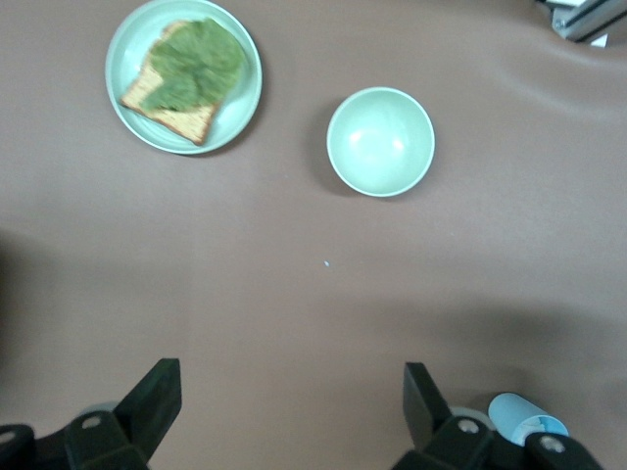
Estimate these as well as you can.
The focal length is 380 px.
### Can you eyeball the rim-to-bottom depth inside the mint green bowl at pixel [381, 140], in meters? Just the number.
0.042

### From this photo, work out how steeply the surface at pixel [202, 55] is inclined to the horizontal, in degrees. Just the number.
5

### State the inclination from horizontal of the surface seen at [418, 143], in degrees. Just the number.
57

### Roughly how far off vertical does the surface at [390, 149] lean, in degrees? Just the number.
81

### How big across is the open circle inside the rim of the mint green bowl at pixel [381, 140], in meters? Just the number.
0.129

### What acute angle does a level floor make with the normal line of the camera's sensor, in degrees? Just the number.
85

